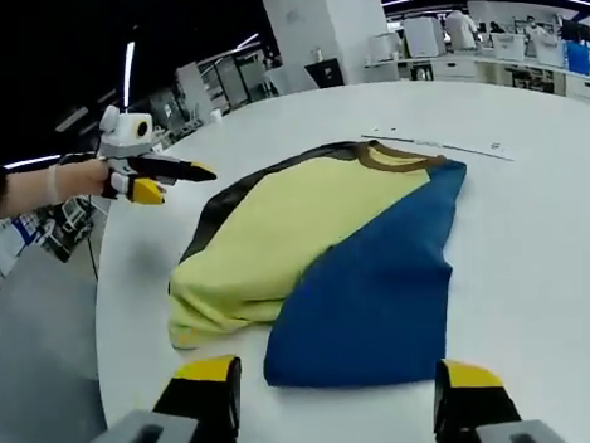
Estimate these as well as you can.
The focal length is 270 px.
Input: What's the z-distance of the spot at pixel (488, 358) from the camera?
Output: ~4.5in
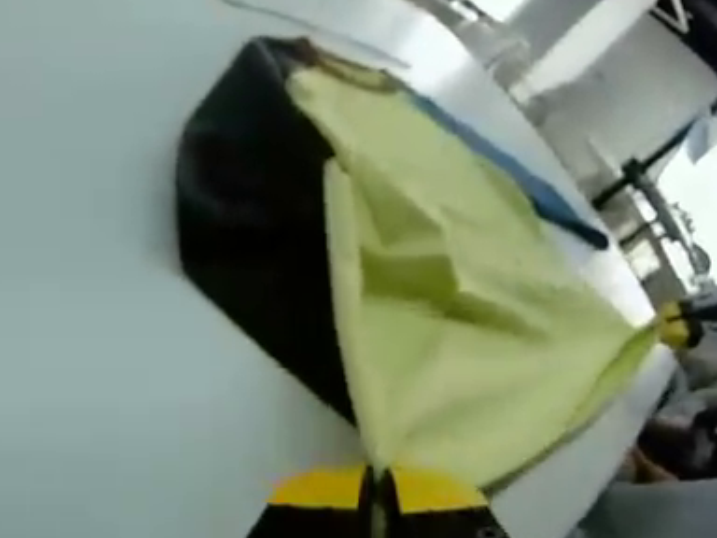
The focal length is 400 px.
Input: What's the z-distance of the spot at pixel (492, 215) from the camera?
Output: ~13.9in
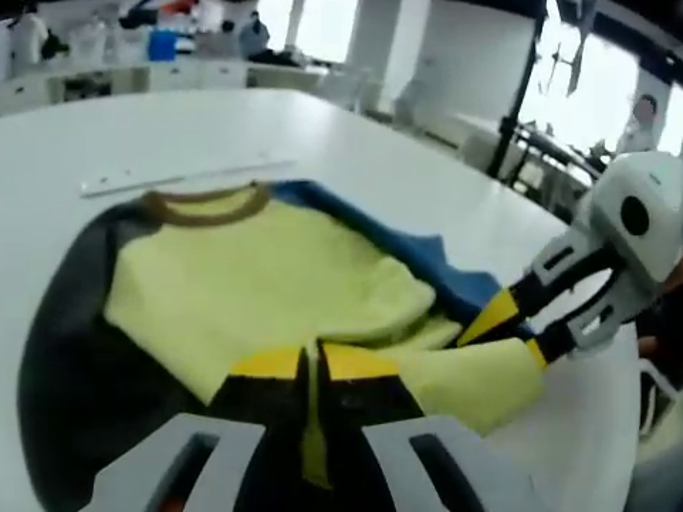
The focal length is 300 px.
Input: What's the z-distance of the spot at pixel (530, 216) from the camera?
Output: ~19.8in
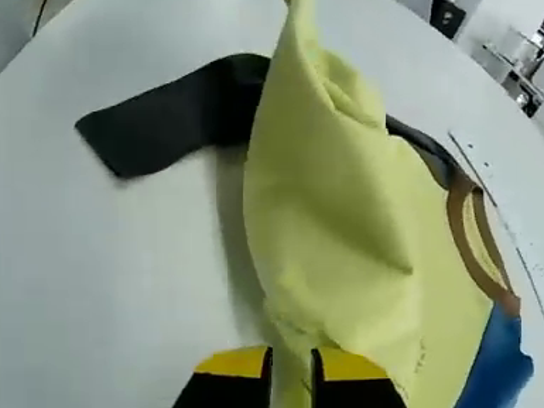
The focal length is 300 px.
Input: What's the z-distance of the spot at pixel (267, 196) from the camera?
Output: ~6.3in
